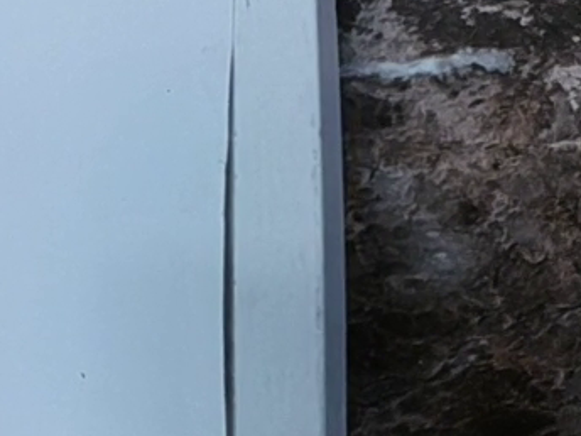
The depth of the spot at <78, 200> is 12.3 cm.
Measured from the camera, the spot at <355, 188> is 10.4 cm away.
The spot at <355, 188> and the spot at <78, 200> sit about 6.2 cm from each other.
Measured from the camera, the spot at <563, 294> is 8.9 cm away.
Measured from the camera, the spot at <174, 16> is 12.3 cm away.
